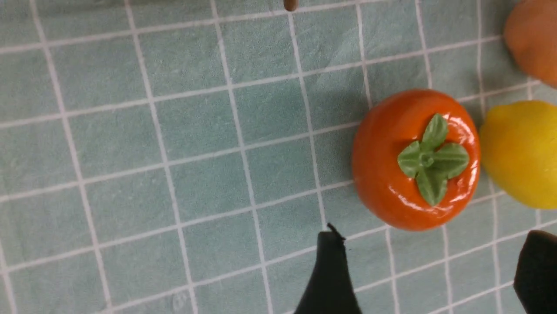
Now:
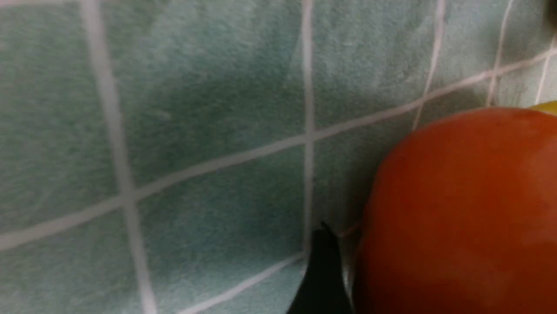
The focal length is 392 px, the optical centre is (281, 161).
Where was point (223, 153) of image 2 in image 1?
[316, 127]
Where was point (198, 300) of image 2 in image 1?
[311, 189]
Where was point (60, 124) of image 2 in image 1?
[267, 114]
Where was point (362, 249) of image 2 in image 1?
on the gripper
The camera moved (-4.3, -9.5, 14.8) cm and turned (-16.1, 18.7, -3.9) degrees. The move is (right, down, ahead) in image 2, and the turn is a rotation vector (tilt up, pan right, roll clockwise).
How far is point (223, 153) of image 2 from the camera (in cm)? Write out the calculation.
In image 1: (316, 127)
Lens distortion: small
With the camera's turn undone = (316, 127) rotated by (16.1, -18.7, 3.9) degrees = (190, 5)
Parallax in y = 5 - 153 = -148 px
Pixels from centre = 5 - 161 = -156 px
Depth = (focal length * move down - pixels from centre * move ahead) / parallax = (392 * (-9.5) - (-156) * 14.8) / (-148) = (-3724 - (-2308.8)) / (-148) = -1415.2 / (-148) = 9.6 cm
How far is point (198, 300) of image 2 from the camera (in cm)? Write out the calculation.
In image 1: (311, 189)
Lens distortion: small
With the camera's turn undone = (311, 189) rotated by (16.1, -18.7, 3.9) degrees = (181, 73)
Parallax in y = 73 - 300 = -227 px
Pixels from centre = 73 - 161 = -88 px
Depth = (focal length * move down - pixels from centre * move ahead) / parallax = (392 * (-9.5) - (-88) * 14.8) / (-227) = (-3724 - (-1302.4)) / (-227) = -2421.6 / (-227) = 10.7 cm
